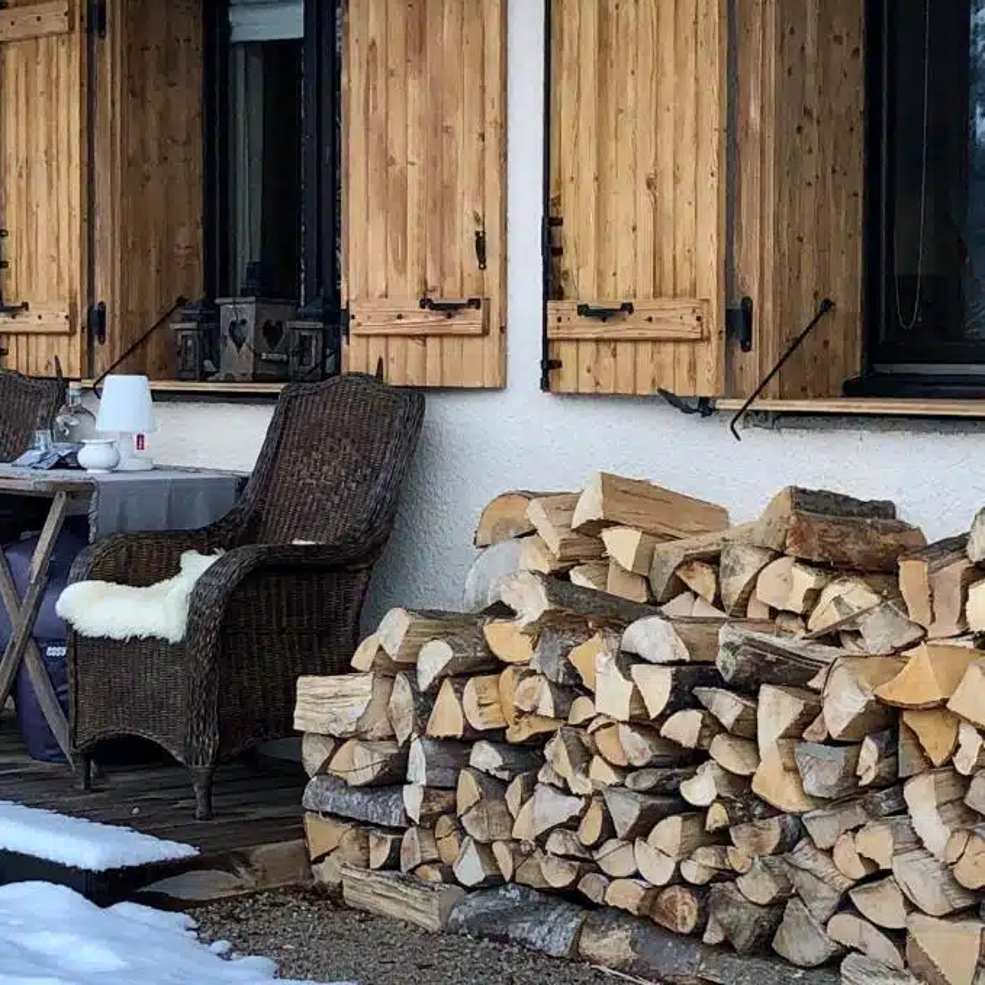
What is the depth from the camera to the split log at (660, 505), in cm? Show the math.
Edges: (577, 499), (728, 513)
Actual size parallel to the image plane ~ 29.2 cm
Apparent size = sqrt((728 - 577)**2 + (513 - 499)**2) = 152 px
Focal length ~ 2350 px
Depth = focal length * actual size / apparent size = 2350 * 29.2 / 152 = 451.4 cm
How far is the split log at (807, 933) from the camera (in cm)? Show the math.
Edges: (788, 901), (839, 958)
Actual size parallel to the image plane ~ 12.3 cm
Apparent size = sqrt((839 - 788)**2 + (958 - 901)**2) = 76 px
Depth = focal length * actual size / apparent size = 2350 * 12.3 / 76 = 380.3 cm
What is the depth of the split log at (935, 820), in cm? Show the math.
Edges: (924, 772), (952, 859)
Actual size parallel to the image plane ~ 13.9 cm
Apparent size = sqrt((952 - 924)**2 + (859 - 772)**2) = 91 px
Depth = focal length * actual size / apparent size = 2350 * 13.9 / 91 = 359.0 cm
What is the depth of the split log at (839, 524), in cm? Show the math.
Edges: (759, 516), (923, 546)
Actual size parallel to the image plane ~ 28.8 cm
Apparent size = sqrt((923 - 759)**2 + (546 - 516)**2) = 167 px
Depth = focal length * actual size / apparent size = 2350 * 28.8 / 167 = 405.3 cm
